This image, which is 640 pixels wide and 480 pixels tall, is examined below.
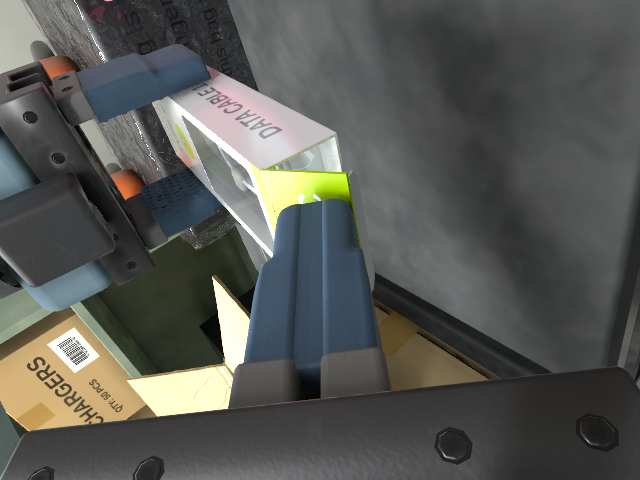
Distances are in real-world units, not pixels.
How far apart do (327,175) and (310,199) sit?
11 mm

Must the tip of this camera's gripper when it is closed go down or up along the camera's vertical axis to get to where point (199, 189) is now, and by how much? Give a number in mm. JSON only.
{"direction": "up", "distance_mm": 30}

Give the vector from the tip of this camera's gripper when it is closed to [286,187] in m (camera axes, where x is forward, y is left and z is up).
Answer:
(-0.006, 0.011, 0.018)

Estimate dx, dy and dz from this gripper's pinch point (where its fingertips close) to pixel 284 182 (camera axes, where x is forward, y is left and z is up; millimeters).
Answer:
(-7, 12, 20)

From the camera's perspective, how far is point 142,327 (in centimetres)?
141.9

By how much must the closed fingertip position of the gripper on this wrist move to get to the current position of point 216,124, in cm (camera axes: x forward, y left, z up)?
(2.7, 3.9, 4.5)

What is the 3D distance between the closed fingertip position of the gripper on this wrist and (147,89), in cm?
11.3

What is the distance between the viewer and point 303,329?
8.6 cm

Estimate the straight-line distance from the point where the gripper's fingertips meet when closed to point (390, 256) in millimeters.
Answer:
331

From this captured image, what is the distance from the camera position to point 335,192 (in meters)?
0.120

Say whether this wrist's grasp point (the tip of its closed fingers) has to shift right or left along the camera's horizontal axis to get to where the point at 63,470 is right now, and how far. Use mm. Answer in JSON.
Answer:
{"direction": "left", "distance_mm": 41}

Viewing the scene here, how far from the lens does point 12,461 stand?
6.9 cm

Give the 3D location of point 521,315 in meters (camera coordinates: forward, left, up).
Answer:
(0.344, -0.159, -0.060)

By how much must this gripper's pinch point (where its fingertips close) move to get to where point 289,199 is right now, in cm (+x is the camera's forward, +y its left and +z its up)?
(-0.3, 1.1, 1.5)

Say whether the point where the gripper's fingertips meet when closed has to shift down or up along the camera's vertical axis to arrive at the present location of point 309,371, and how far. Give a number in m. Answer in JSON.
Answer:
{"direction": "down", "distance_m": 0.021}

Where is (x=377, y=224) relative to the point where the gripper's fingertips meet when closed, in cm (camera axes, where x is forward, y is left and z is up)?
(30.7, -5.6, 1.9)

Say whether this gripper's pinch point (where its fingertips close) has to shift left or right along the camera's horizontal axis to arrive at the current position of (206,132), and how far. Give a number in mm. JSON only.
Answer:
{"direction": "left", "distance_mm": 44}

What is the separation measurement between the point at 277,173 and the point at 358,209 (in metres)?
0.025

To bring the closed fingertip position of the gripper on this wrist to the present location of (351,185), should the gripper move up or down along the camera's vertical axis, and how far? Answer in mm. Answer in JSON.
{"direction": "up", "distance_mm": 18}
